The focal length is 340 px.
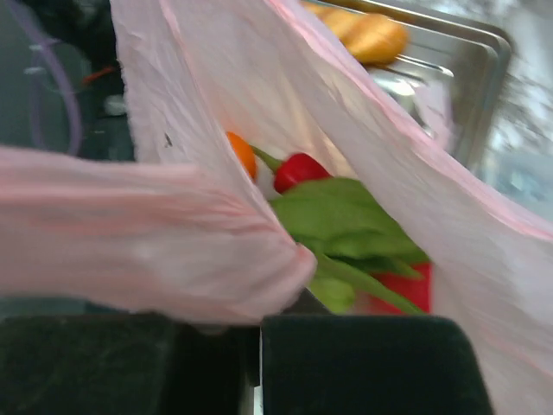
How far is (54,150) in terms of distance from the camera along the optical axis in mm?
445

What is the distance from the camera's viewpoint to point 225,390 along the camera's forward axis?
5.8 centimetres

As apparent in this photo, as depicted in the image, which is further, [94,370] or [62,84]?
[62,84]

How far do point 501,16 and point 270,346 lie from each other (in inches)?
21.00

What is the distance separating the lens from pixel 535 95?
15.49 inches

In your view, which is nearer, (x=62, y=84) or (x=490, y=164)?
(x=490, y=164)

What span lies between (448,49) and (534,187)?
0.631 ft

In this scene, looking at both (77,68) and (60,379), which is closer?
(60,379)

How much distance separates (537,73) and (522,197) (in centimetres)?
15.6

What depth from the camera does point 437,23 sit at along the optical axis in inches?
16.45

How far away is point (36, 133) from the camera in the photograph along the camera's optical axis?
17.74 inches

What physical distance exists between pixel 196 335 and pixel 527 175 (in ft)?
1.448

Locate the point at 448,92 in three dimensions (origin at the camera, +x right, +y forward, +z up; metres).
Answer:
(0.204, 0.404, 0.140)

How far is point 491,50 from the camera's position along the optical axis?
40.6 centimetres

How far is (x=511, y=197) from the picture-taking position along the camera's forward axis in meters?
0.370

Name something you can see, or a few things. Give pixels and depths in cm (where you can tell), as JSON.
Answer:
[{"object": "bag", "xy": [415, 173]}, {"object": "golden bread loaf", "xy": [367, 35], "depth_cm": 39.2}]

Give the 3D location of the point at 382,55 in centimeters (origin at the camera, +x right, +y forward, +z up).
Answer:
(12.4, 40.3, 18.4)

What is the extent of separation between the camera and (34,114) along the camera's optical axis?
45.6 centimetres
